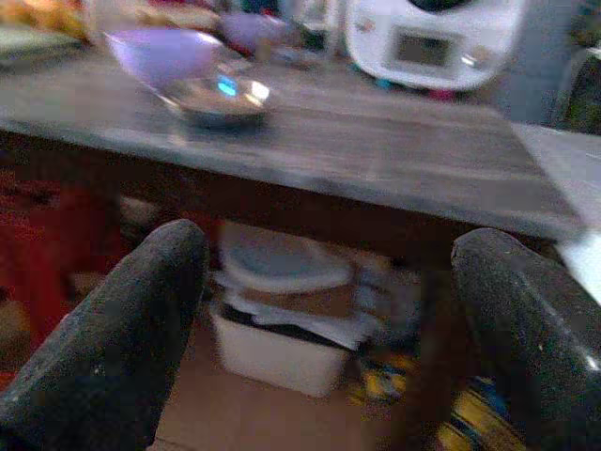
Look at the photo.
| distance camera to the surface at [321, 310] | 83.4cm. |
| estimated depth of the surface at [303, 421] | 89.6cm. |
| estimated depth of the surface at [276, 337] | 81.2cm. |
